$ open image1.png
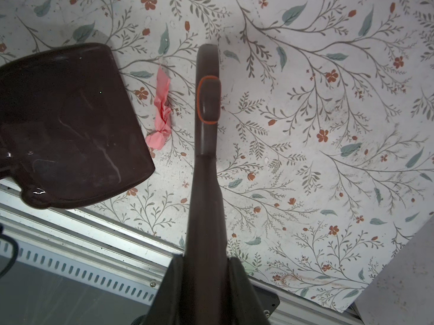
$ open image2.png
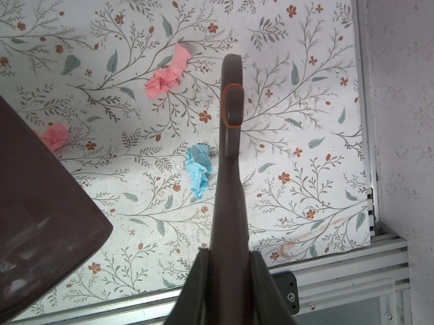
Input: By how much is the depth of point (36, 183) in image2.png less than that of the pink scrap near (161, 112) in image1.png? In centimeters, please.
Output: 10.7 centimetres
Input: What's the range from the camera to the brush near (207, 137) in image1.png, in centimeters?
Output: about 14.6 centimetres
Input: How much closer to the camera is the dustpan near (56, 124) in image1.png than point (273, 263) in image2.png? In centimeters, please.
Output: 10.1 centimetres
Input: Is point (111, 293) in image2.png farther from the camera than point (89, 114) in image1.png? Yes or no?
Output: yes
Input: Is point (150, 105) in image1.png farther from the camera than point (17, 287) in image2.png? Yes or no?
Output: yes
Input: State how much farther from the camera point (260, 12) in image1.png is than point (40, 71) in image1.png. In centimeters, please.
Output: about 4.2 centimetres
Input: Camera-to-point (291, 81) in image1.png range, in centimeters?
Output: about 26.6 centimetres
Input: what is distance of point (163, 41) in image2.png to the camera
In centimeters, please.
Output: about 28.0 centimetres
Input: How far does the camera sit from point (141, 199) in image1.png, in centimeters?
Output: about 29.8 centimetres
